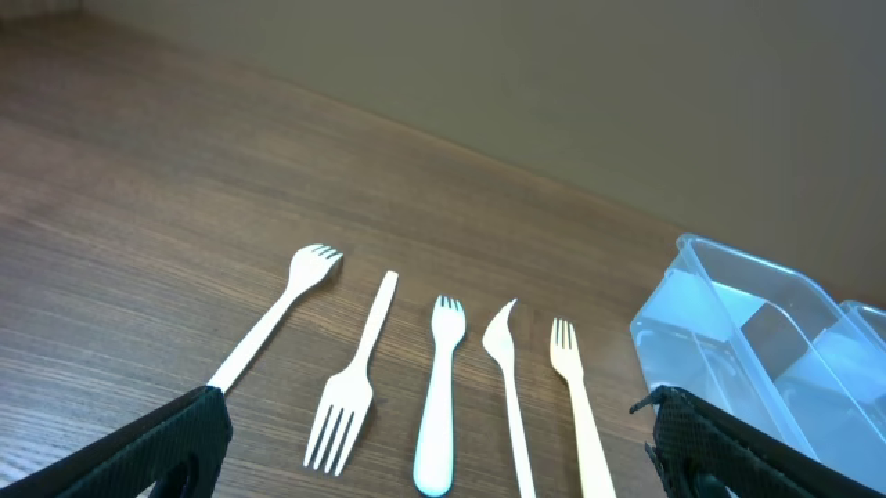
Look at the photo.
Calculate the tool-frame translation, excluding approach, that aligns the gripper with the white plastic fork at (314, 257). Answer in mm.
left: 96 mm, down: 81 mm
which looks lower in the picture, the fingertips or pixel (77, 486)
pixel (77, 486)
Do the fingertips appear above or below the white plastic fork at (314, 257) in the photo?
below
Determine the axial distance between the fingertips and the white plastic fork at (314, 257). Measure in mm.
roughly 227 mm
